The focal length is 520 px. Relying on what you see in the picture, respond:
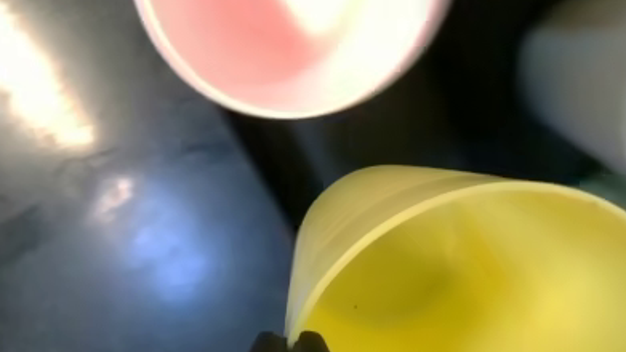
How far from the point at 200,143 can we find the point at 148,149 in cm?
2.3

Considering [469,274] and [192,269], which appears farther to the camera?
[192,269]

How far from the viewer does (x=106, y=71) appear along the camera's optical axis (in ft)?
0.67

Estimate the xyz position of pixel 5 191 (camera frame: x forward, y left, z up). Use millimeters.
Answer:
(208, 131, -6)

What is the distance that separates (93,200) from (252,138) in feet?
0.24

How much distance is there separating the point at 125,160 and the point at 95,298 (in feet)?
0.22

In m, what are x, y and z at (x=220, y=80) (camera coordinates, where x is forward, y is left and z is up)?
(0.127, 0.023, 0.023)

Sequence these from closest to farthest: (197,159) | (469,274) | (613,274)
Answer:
(613,274) < (469,274) < (197,159)

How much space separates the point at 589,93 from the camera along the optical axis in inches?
7.23

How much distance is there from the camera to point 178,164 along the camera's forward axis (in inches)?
8.65

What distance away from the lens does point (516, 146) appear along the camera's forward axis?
0.796 feet

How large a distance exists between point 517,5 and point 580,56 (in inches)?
1.85

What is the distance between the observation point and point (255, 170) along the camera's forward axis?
22.7 cm

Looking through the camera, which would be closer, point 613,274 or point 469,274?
point 613,274

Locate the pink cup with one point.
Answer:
[288,7]

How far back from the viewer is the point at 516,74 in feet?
0.77

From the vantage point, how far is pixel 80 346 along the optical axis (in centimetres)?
23.2

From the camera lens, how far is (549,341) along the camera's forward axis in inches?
5.25
